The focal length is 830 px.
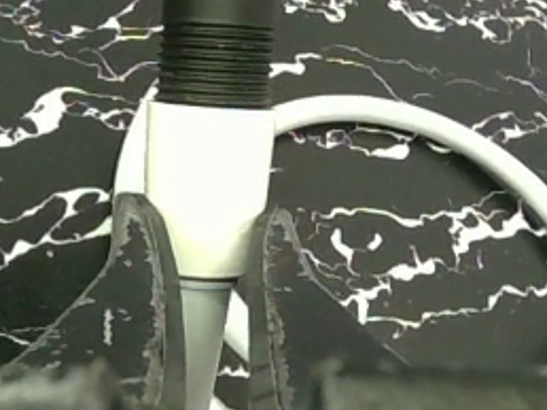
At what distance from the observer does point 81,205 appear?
13.91 inches

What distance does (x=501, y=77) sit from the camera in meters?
0.54

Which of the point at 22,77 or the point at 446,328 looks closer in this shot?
the point at 22,77

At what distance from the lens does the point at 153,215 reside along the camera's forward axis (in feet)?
0.44

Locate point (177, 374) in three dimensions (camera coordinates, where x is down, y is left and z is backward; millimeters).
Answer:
(20, 11, -100)

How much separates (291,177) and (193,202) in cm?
28.2

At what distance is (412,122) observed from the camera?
18.16 inches

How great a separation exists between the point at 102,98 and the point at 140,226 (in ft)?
0.88

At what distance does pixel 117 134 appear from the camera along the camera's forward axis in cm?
38.1

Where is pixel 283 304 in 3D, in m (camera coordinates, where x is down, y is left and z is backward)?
(0.011, -0.001, -0.098)

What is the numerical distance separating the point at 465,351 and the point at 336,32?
0.20 m

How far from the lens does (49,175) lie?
1.160 ft

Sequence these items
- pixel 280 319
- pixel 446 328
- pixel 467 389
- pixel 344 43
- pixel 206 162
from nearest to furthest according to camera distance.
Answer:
1. pixel 467 389
2. pixel 280 319
3. pixel 206 162
4. pixel 446 328
5. pixel 344 43

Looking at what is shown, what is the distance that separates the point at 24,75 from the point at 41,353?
12.25 inches

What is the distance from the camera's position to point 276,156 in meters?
0.42

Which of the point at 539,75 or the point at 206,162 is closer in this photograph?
the point at 206,162

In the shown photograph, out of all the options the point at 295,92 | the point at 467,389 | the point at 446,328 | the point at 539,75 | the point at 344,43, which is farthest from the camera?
the point at 539,75

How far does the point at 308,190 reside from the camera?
41.6 cm

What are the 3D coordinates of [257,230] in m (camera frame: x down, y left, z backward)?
(0.004, 0.003, -0.130)

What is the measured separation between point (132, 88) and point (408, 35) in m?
0.20

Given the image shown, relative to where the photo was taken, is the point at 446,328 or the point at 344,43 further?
the point at 344,43

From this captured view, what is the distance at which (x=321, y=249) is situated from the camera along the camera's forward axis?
0.40m

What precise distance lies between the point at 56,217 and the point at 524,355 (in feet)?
0.77
